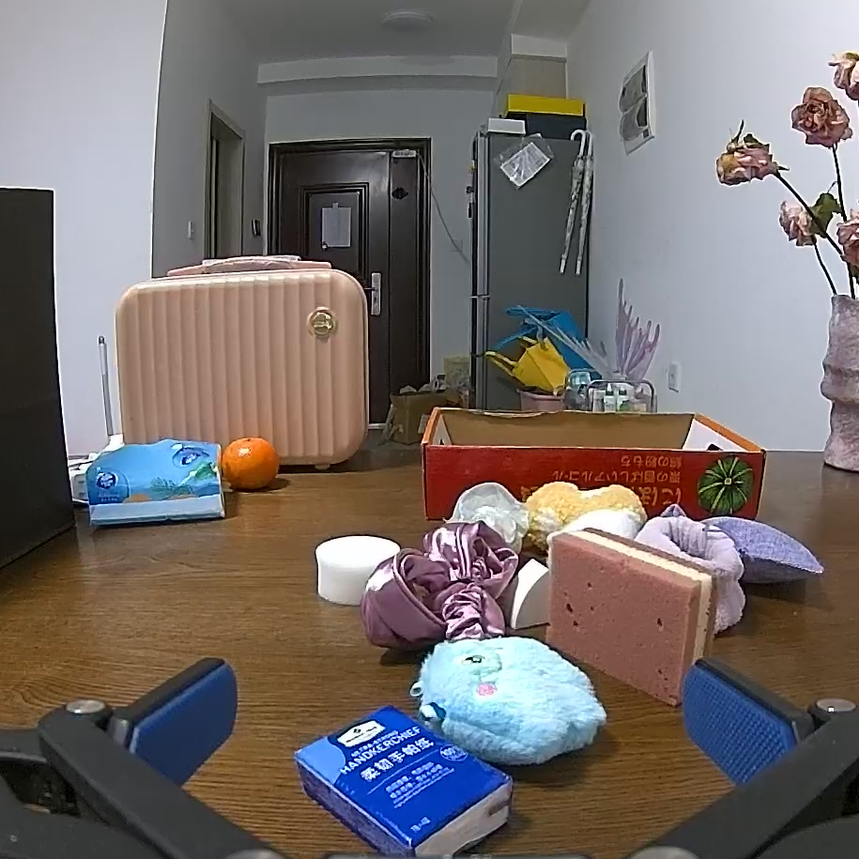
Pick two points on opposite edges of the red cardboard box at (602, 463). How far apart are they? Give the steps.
Real size ≈ 32.7 cm
Edge pixels: (423, 463), (763, 463)
Size in pixels = 763 - 423 = 340 px
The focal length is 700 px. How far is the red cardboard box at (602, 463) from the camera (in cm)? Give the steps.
Distance = focal length × real size / size in pixels = 700 × 32.7 / 340 = 67.3 cm
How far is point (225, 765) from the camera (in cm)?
29.9
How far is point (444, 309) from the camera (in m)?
5.106
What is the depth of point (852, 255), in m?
0.699
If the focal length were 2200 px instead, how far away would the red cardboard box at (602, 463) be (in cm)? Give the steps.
Distance = focal length × real size / size in pixels = 2200 × 32.7 / 340 = 211.6 cm
